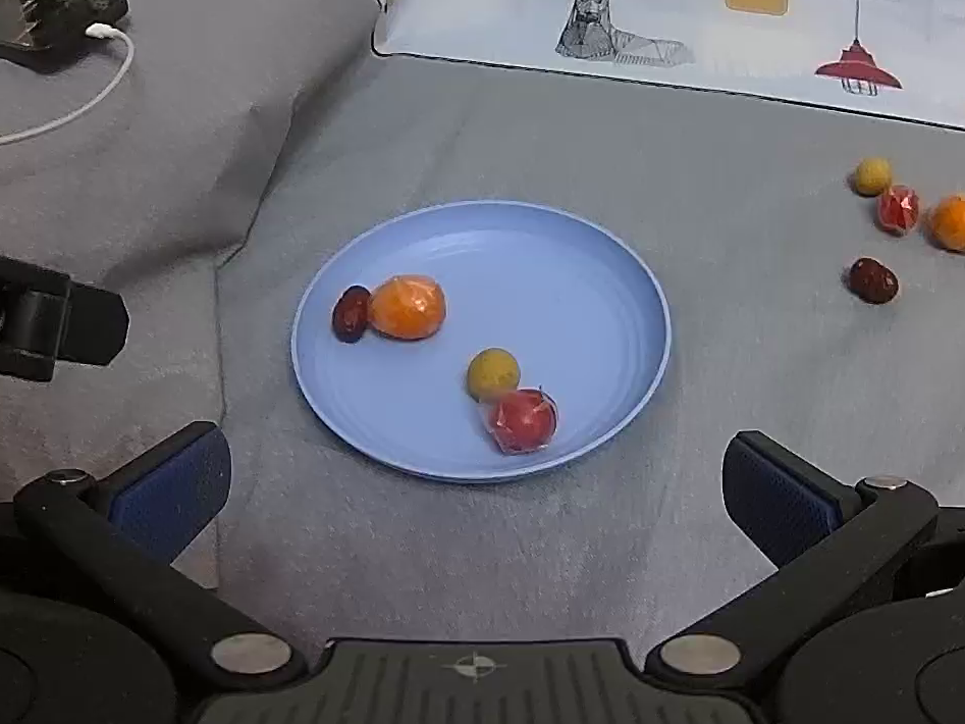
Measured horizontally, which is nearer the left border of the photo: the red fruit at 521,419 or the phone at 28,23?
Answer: the phone
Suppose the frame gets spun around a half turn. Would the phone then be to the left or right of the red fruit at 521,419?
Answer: right
